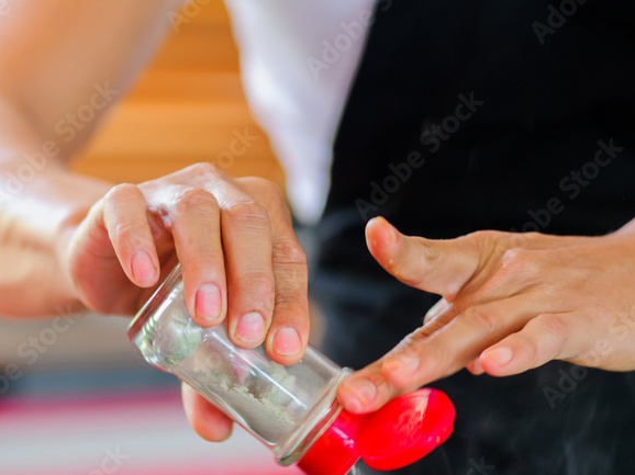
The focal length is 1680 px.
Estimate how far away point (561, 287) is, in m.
0.739
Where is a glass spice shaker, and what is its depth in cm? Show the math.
Position in the image: (287, 395)
Endpoints: (131, 325), (425, 454)
Size in the image = sqrt((425 - 131)**2 + (454 - 325)**2) = 321 px
Real size ~ 13.1 cm
Depth = focal length * real size / size in the image = 1680 * 13.1 / 321 = 68.6 cm
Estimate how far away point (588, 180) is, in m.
0.952
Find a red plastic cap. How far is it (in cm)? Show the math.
Position in the image: (405, 429)
Endpoints: (361, 456), (452, 403)
Size in the image = sqrt((452 - 361)**2 + (456 - 403)**2) = 105 px
Real size ~ 4.2 cm
Depth = focal length * real size / size in the image = 1680 * 4.2 / 105 = 67.2 cm
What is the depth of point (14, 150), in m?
0.955
